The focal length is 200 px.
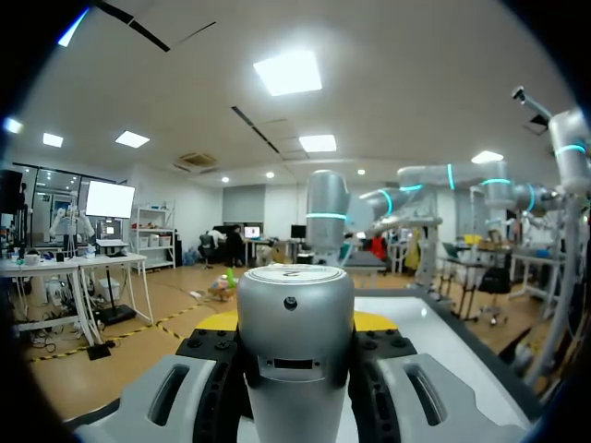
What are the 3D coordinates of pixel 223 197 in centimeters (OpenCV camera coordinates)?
(-239.3, -95.6, 579.2)

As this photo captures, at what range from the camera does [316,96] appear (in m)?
1.965

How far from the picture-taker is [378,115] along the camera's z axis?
224.0cm

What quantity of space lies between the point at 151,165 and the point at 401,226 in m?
5.278

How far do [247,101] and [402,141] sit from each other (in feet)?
8.454

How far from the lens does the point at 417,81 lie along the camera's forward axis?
1.377m

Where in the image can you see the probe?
[295,333]

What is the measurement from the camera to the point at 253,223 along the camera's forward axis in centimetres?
564.4

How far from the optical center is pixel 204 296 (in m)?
2.592

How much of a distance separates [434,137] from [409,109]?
0.971 m

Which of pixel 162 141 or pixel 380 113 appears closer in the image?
pixel 380 113

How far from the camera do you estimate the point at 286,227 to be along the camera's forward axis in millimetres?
5532

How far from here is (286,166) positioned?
433.9 cm

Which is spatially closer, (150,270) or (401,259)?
(150,270)

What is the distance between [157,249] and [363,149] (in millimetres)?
5216

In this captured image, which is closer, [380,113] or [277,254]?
[380,113]

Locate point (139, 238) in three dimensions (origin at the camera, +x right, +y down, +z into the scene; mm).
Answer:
(-3520, 226, 3240)

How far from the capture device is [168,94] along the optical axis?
1544mm
